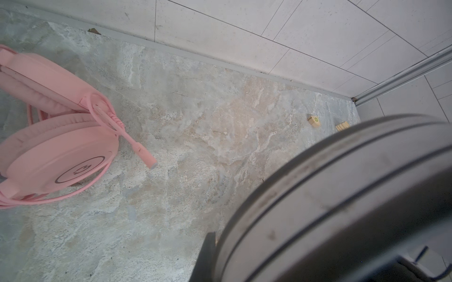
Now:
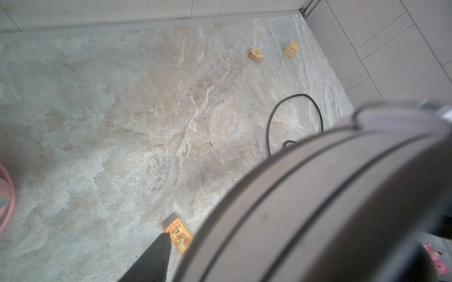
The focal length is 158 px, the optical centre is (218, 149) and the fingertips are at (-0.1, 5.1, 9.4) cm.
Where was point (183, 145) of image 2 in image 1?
[241, 172]
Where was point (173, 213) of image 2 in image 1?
[218, 231]
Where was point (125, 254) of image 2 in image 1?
[169, 252]
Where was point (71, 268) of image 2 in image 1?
[125, 243]
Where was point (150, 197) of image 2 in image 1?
[204, 207]
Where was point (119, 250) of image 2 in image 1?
[166, 246]
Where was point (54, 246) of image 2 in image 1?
[119, 216]
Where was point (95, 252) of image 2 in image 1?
[147, 237]
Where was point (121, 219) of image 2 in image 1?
[177, 216]
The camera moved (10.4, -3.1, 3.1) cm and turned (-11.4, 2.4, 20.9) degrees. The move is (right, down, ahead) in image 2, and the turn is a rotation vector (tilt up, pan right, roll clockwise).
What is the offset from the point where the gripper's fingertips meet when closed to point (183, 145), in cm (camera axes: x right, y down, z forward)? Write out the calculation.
Same point in image 1: (241, 172)
Lens distortion: small
Without the rotation = (241, 172) rotated by (11.4, -2.4, -20.9) degrees = (235, 133)
Shift in x = 235 - 183 = 52 px
Pixels from centre = 235 - 218 = 17 px
Depth = (focal length * move right - pixels from centre * move ahead) / shift = (158 * 10.4 - 17 * 3.1) / 52 = (1643.2 - 52.7) / 52 = 1590.5 / 52 = 30.6 cm
Right of the camera = (x - centre x) * depth / focal length = (183 - 218) * 30.6 / 158 = -6.8 cm
Down from the camera = (y - centre y) * depth / focal length = (145 - 149) * 30.6 / 158 = -0.8 cm
From the fingertips = (right, down, depth) - fingertips = (-6.8, -0.8, 30.6) - (-0.1, 5.1, 9.4) = (-6.7, -5.9, 21.2) cm
Is that point where the fingertips would close? no
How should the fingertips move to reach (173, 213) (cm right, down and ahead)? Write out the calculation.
Same point in image 1: (218, 231)
Lens distortion: small
Without the rotation = (218, 231) rotated by (11.4, -2.4, -20.9) degrees = (233, 191)
Shift in x = 233 - 173 = 60 px
Pixels from centre = 233 - 218 = 15 px
Depth = (focal length * move right - pixels from centre * move ahead) / shift = (158 * 10.4 - 15 * 3.1) / 60 = (1643.2 - 46.5) / 60 = 1596.7 / 60 = 26.6 cm
Right of the camera ~ -7.5 cm
Down from the camera ~ 10.0 cm
From the fingertips = (right, down, depth) - fingertips = (-7.5, 10.0, 26.6) - (-0.1, 5.1, 9.4) = (-7.4, 4.9, 17.2) cm
Is that point where the fingertips would close? no
